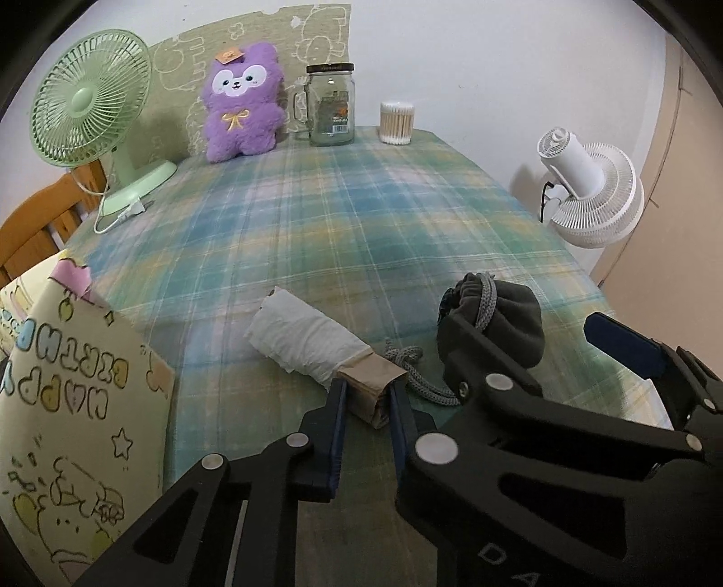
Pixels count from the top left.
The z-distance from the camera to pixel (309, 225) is 22.4 cm.
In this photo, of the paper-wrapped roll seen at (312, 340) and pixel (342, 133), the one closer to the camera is the paper-wrapped roll seen at (312, 340).
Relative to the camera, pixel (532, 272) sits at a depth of 19.5 cm.
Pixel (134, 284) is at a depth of 18.2 cm.
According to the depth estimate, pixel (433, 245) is 20.9 cm from the camera.
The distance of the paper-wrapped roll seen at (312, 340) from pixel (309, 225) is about 12.9 cm.
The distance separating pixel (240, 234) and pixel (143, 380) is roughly 15.9 cm.
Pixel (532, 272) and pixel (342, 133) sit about 34.4 cm from each other.
